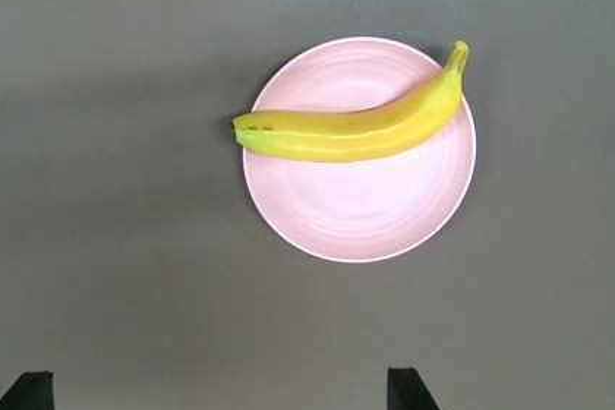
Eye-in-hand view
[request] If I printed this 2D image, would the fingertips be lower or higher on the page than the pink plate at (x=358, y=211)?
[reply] Lower
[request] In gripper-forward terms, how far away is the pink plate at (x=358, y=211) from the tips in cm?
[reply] 35.3 centimeters
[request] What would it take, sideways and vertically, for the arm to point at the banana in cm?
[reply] 11.4 centimeters to the right and 5.9 centimeters up
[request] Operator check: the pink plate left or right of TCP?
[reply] Right
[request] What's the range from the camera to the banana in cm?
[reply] 45.9 centimeters
